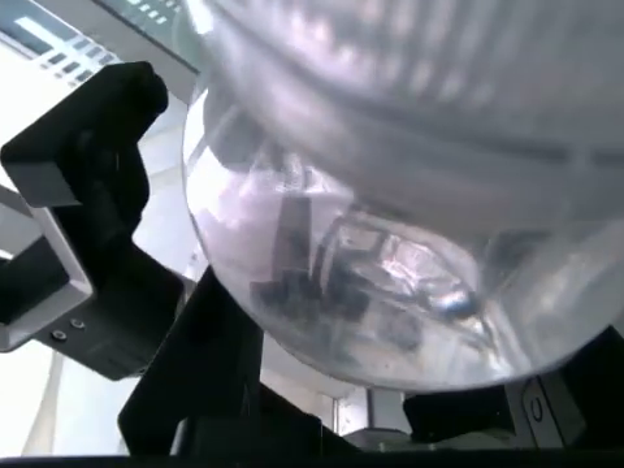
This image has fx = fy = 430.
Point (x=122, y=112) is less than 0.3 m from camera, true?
yes
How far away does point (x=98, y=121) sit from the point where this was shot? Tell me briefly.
About 0.172 m.
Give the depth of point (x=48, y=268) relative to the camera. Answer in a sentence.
It's 0.244 m away.
